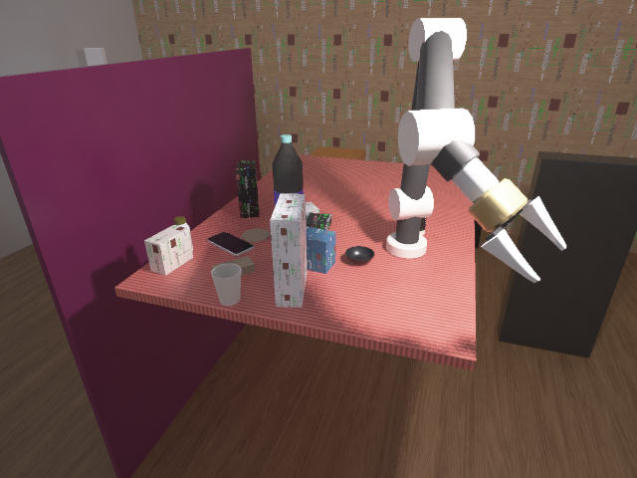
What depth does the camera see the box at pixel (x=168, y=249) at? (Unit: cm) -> 110.6 centimeters
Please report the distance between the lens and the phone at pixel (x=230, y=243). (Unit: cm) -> 126.0 centimeters
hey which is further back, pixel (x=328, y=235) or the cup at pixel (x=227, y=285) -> Pixel (x=328, y=235)
